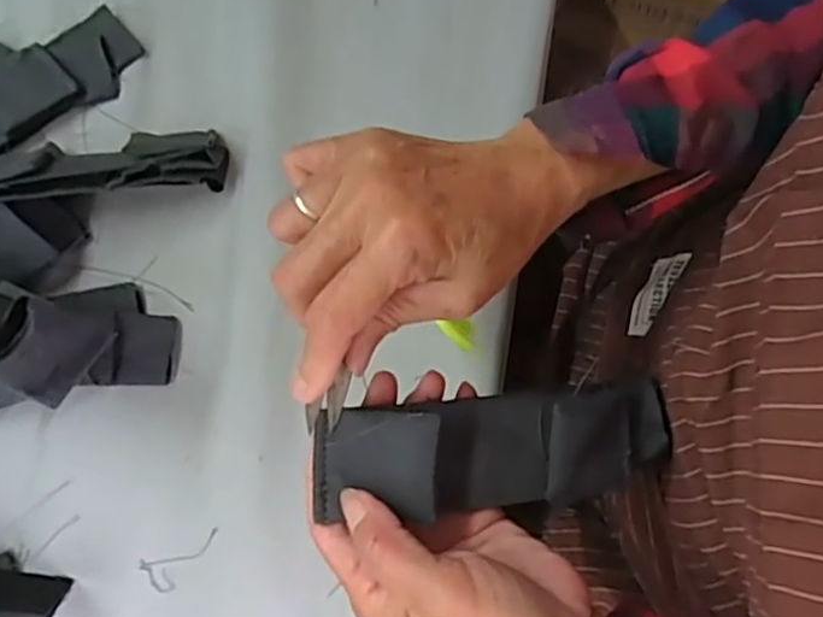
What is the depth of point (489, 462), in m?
0.307
